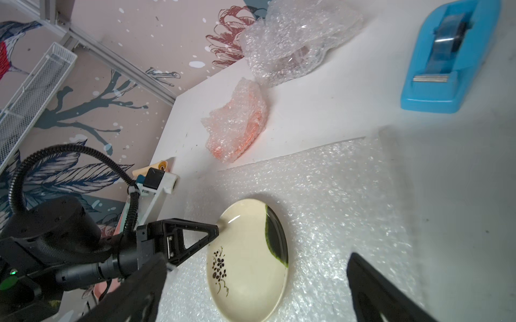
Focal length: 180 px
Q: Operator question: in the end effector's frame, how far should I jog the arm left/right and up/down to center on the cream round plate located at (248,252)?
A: Left: 1.3cm / down: 15.4cm
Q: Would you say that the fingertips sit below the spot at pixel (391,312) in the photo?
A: No
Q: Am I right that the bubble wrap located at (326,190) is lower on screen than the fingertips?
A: No
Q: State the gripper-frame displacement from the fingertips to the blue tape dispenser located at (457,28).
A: Right: 19.1cm / up: 11.6cm / forward: 14.6cm
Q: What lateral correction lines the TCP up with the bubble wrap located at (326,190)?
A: Right: 9.2cm
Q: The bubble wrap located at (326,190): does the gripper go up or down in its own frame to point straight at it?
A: Down
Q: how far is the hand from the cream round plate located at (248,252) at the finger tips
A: ~20.0cm
